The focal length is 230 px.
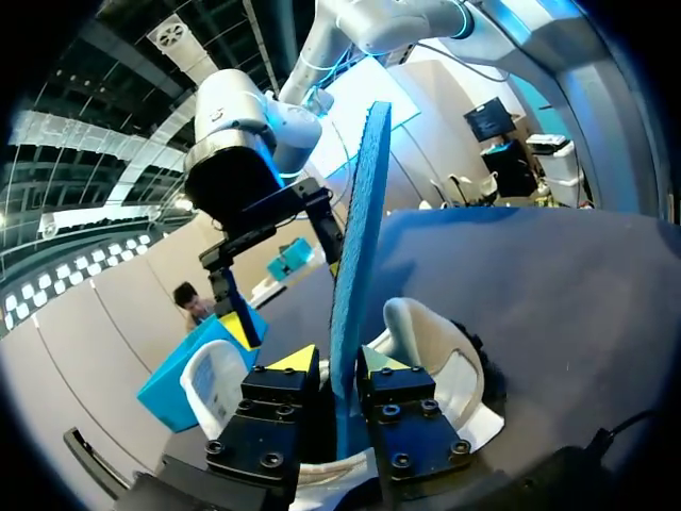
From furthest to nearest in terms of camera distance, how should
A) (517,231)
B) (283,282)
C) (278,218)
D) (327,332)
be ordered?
1. (283,282)
2. (327,332)
3. (517,231)
4. (278,218)

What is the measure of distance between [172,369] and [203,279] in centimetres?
225.3

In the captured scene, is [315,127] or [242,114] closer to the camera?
[242,114]

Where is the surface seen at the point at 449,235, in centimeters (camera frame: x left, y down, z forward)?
(-23.0, -5.2, 42.7)

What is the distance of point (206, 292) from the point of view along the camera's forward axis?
2206 millimetres

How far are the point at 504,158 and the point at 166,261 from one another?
373.3 centimetres

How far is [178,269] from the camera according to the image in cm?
203.3

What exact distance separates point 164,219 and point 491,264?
7494mm

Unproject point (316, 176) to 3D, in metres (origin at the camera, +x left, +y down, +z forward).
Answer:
(0.222, -0.850, 2.145)

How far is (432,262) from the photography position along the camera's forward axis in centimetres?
38.7

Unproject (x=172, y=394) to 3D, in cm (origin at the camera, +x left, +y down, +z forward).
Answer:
(34.7, 28.0, 31.2)

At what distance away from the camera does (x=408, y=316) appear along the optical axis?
0.356ft

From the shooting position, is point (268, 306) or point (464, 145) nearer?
point (268, 306)

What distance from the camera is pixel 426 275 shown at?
0.364 metres

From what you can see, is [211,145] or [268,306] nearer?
[211,145]

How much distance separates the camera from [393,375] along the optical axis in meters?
0.080

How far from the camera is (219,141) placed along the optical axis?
12.4 cm

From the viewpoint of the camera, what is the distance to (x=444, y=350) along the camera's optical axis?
0.102m

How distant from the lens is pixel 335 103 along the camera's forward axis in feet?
5.064

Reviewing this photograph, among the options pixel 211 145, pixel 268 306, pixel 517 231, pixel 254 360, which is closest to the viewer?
pixel 211 145

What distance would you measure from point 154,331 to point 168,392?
74.92 inches

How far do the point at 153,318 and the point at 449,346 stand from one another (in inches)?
96.29

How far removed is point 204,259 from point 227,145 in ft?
0.362
